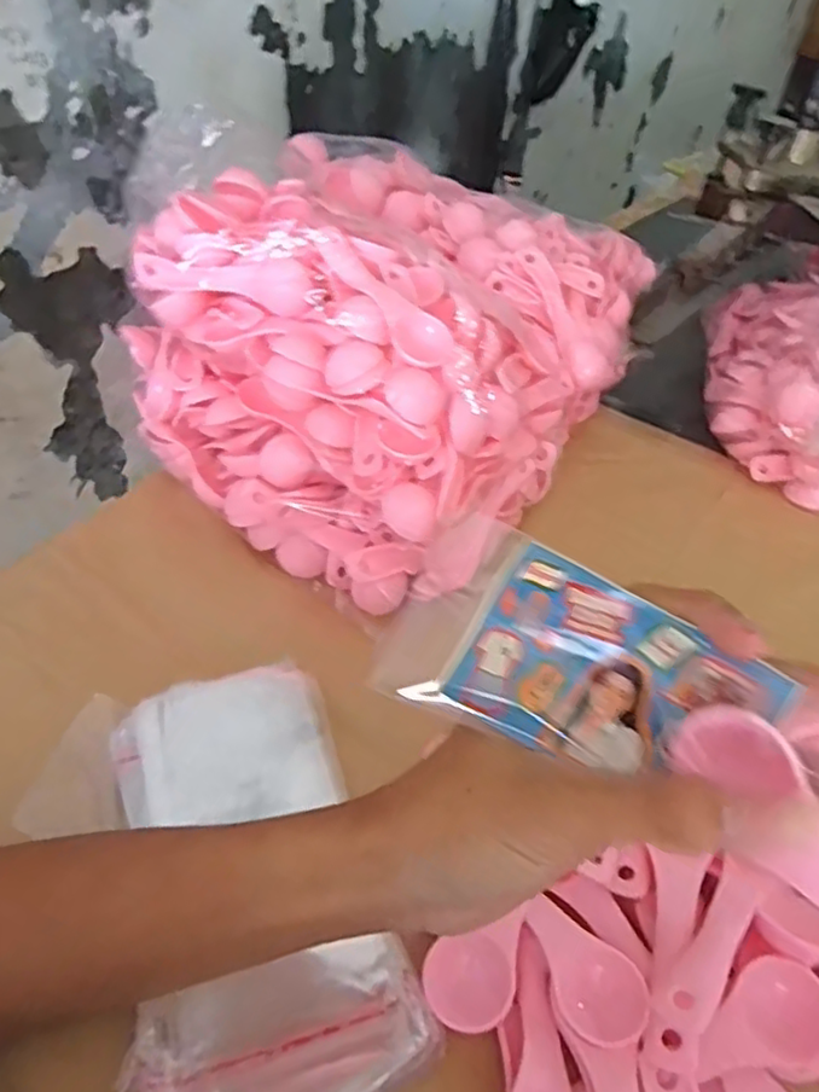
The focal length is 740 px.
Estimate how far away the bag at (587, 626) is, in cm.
23.0
